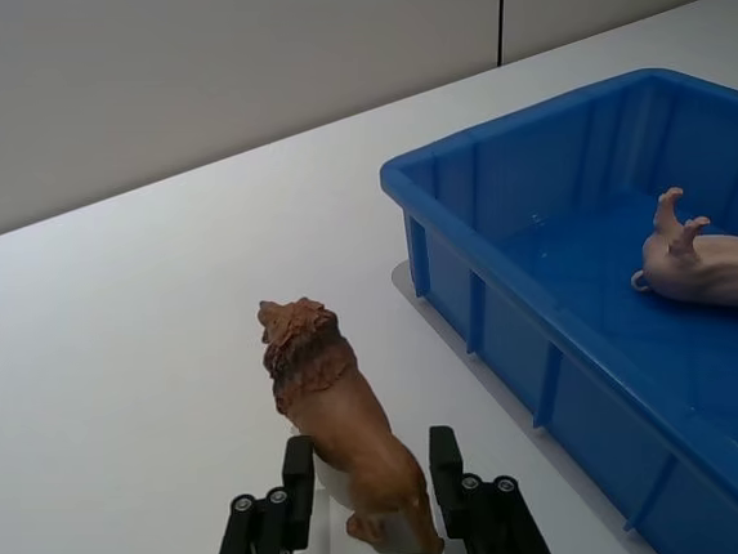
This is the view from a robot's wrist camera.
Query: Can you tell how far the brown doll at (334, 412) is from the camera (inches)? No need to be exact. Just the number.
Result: 6
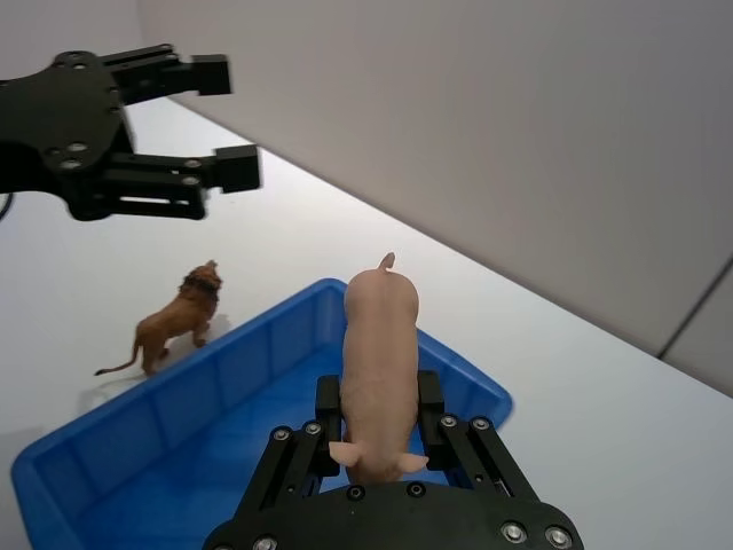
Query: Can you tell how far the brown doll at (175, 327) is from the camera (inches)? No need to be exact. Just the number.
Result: 14
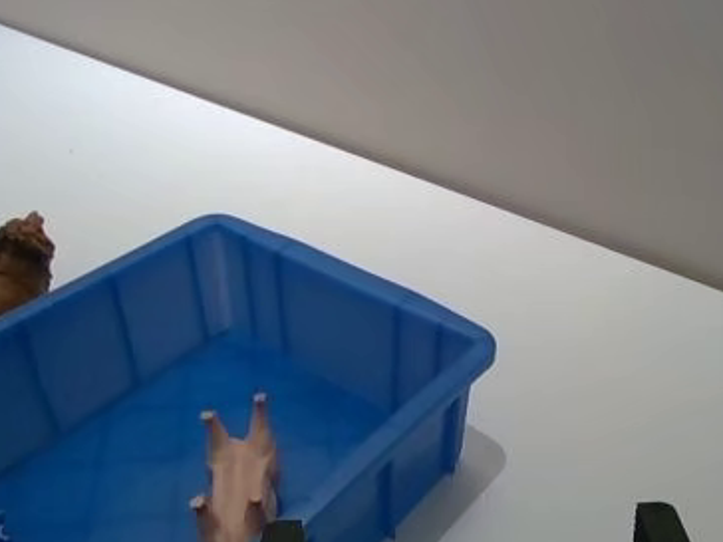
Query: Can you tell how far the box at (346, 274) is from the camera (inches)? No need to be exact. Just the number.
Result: 15
